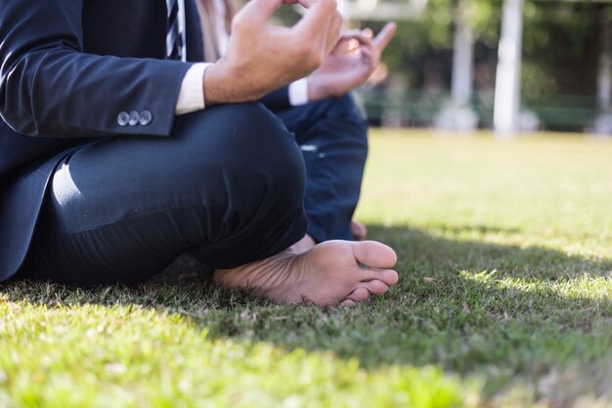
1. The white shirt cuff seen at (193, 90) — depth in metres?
about 1.49 m
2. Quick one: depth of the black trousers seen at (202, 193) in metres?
about 1.51 m
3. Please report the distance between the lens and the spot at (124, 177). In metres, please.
about 1.54 m
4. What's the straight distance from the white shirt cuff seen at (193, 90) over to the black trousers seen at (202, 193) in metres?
about 0.14 m
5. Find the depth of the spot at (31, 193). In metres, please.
about 1.63 m
